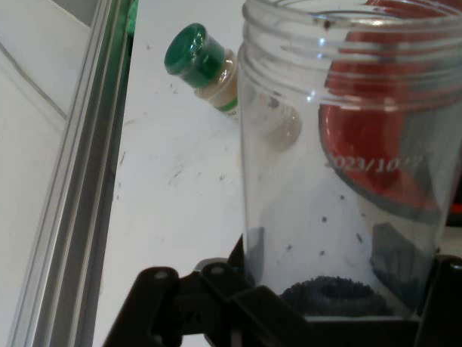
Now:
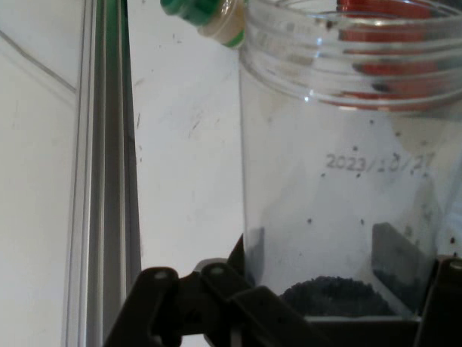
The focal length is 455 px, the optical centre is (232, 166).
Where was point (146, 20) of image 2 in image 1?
[148, 64]
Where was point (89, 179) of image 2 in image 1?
[62, 206]
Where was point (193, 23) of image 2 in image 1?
[191, 84]
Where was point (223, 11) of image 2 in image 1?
[221, 80]
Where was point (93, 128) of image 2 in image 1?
[77, 156]
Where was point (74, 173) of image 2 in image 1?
[48, 197]
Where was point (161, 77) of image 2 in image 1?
[152, 121]
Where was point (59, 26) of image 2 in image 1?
[62, 52]
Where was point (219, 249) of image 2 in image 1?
hidden
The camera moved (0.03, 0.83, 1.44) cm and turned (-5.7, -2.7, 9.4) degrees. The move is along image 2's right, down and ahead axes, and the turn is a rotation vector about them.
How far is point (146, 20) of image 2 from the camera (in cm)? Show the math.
Same point in image 1: (148, 64)
Lens distortion: small
With the camera's turn undone = (148, 64) rotated by (5.7, 2.7, -9.4) degrees = (149, 30)
Disparity in y = 30 - 20 = 10 px
Pixels from centre = 30 - 166 = -136 px
Depth = (focal length * move down - pixels from centre * move ahead) / disparity = (455 * 0.83 - (-136) * 1.44) / 10 = (377.65 - (-195.84)) / 10 = 573.49 / 10 = 57.3 cm
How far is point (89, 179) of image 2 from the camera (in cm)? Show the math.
Same point in image 1: (62, 206)
Lens distortion: small
With the camera's turn undone = (62, 206) rotated by (5.7, 2.7, -9.4) degrees = (92, 185)
Disparity in y = 185 - 179 = 6 px, too small to triangulate
Estimated depth ~ 61.9 cm
